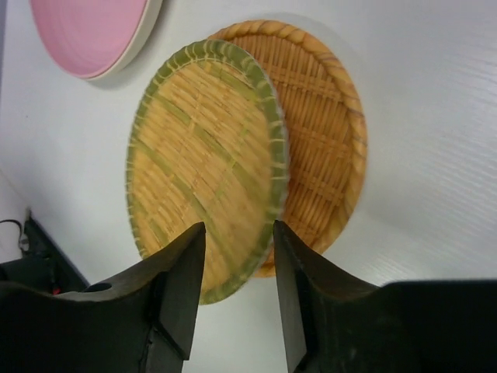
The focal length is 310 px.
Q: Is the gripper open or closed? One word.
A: Open
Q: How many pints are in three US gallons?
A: There are 24 US pints in three US gallons.
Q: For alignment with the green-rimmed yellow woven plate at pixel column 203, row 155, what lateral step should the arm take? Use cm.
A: 2.8 cm left
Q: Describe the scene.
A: Two round woven plates overlap on a pale surface, a yellowish one with a green rim and a brown one partly beneath it. Part of a pink and white round item shows at the top left. Black gripper fingers reach in from the bottom, and a dark object with a thin cable is at the left edge.
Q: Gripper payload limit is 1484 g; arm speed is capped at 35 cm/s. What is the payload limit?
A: 1484 g
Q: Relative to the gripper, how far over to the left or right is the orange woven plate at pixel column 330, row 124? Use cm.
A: 5.2 cm right
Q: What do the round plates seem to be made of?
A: They seem to be made of woven plant fibre, such as bamboo or wicker.
